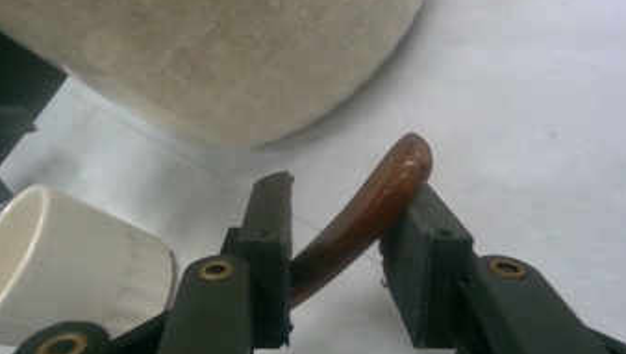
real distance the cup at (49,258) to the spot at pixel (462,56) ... 174 mm
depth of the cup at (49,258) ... 144 mm
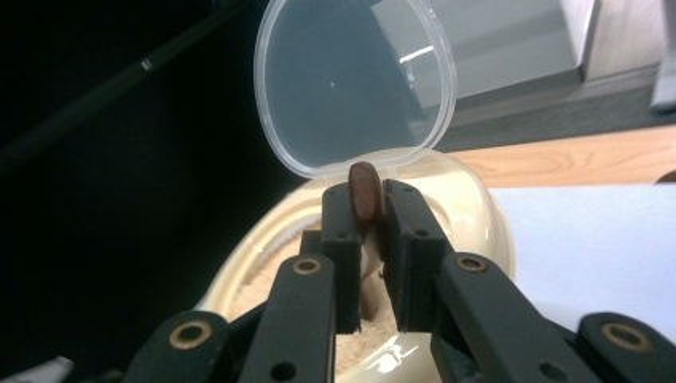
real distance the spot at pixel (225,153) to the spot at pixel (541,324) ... 1326 mm
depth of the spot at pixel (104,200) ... 1041 mm
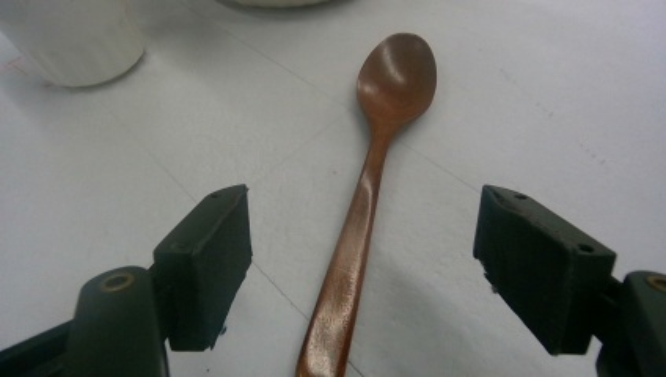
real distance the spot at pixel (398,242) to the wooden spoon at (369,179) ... 30 mm
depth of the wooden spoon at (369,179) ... 154 mm
